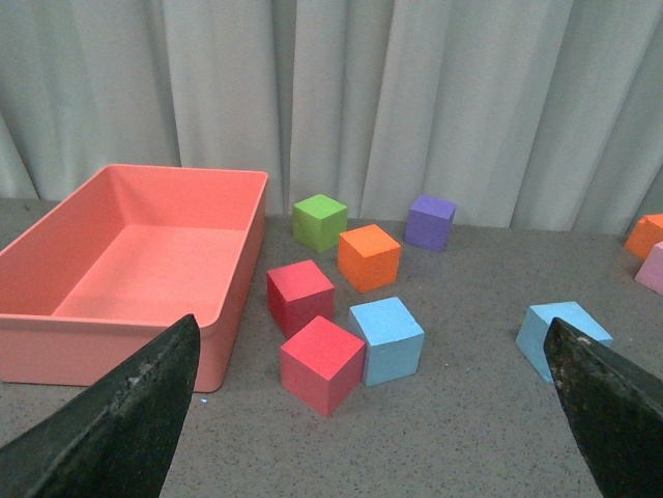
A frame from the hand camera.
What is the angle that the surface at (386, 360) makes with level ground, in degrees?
89°.

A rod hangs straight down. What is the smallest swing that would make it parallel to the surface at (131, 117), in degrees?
2°.

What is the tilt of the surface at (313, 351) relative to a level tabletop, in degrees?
2°.

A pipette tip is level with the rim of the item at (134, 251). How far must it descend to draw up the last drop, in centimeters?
10 centimeters.

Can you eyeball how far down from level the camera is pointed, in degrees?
33°.

